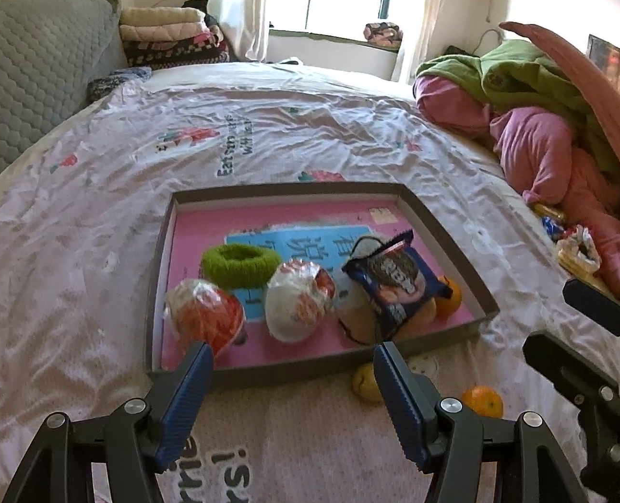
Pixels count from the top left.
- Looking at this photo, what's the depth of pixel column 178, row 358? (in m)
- Roughly 0.198 m
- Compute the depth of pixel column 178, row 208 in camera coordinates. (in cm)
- Roughly 32.9 cm
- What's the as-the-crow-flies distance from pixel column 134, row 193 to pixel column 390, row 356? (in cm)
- Roughly 38.2 cm
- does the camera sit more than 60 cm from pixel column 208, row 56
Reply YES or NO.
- YES
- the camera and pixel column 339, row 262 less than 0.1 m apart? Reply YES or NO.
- NO
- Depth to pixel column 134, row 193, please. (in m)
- Roughly 0.346 m
